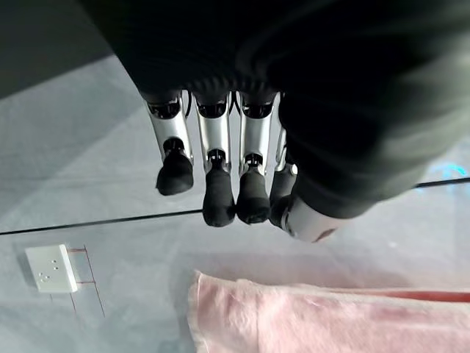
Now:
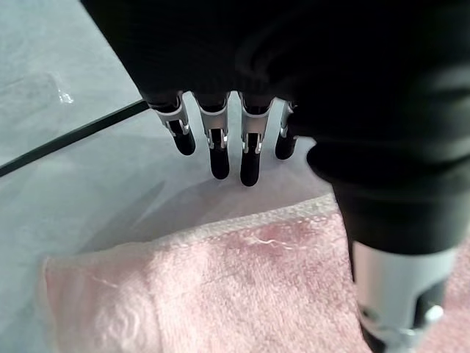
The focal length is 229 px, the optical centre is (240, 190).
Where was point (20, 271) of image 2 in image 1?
[159, 256]
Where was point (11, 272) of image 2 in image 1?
[154, 255]
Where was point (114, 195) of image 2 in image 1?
[224, 228]
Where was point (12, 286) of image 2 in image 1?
[152, 263]
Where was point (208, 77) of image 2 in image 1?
on the gripper
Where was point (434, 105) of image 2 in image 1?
moved
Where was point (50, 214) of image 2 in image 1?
[185, 229]
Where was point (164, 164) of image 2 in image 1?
hidden
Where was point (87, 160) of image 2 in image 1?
hidden
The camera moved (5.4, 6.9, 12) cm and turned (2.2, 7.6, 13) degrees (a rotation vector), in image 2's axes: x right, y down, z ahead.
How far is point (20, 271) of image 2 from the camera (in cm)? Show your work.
In image 1: (159, 256)
Lens distortion: small
Without the rotation = (159, 256) rotated by (-2.2, -7.6, -13) degrees = (141, 291)
Disparity in x = 141 - 20 = 121 px
Pixels from centre = 141 - 240 = -99 px
Depth = (focal length * move right - pixels from centre * move ahead) / disparity = (229 * 5.4 - (-99) * 12) / 121 = (1236.6 - (-1188)) / 121 = 2424.6 / 121 = 20.0 cm
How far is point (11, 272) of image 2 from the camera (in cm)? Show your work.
In image 1: (154, 255)
Lens distortion: small
Without the rotation = (154, 255) rotated by (-2.2, -7.6, -13) degrees = (136, 291)
Disparity in x = 136 - 11 = 125 px
Pixels from centre = 136 - 240 = -104 px
Depth = (focal length * move right - pixels from centre * move ahead) / disparity = (229 * 5.4 - (-104) * 12) / 125 = (1236.6 - (-1248)) / 125 = 2484.6 / 125 = 19.9 cm
